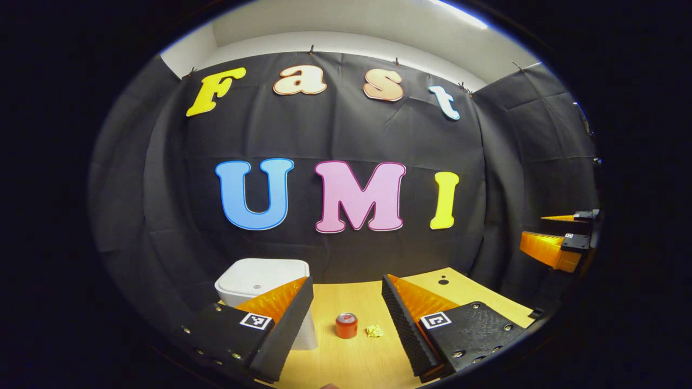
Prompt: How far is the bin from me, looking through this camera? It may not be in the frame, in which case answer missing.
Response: Roughly 0.297 meters

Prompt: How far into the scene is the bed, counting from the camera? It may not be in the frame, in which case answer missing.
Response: missing

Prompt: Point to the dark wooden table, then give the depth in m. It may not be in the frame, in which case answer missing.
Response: missing

